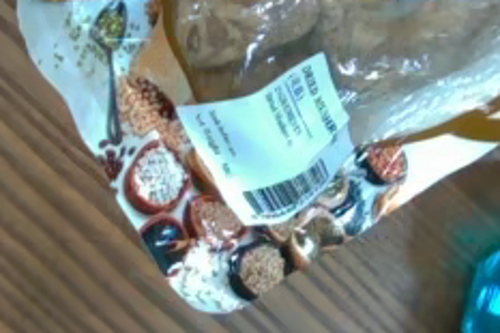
camera to the white barcode sticker at x=271, y=136 distance pls
[millimeters] Return JSON. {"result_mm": 170}
What's the minimum gripper opening that fits around the white barcode sticker at x=271, y=136 in millimeters? Return JSON. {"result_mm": 36}
